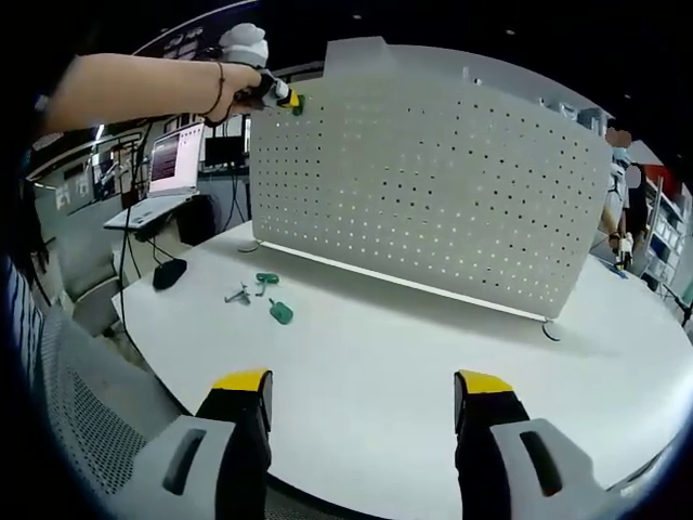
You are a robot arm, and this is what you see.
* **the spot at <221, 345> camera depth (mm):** 258
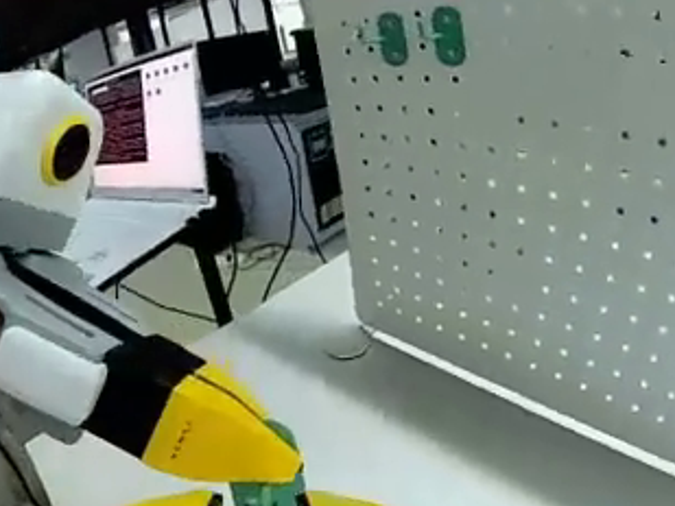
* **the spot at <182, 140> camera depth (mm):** 649
